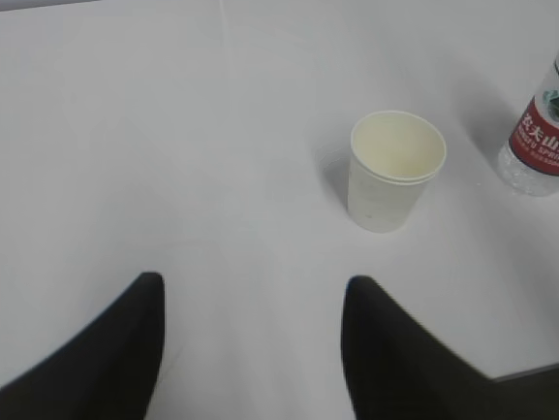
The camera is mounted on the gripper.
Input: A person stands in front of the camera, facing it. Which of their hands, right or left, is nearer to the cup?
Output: left
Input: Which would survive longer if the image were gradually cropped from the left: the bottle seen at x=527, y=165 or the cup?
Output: the bottle
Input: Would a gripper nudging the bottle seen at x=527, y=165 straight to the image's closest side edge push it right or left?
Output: right
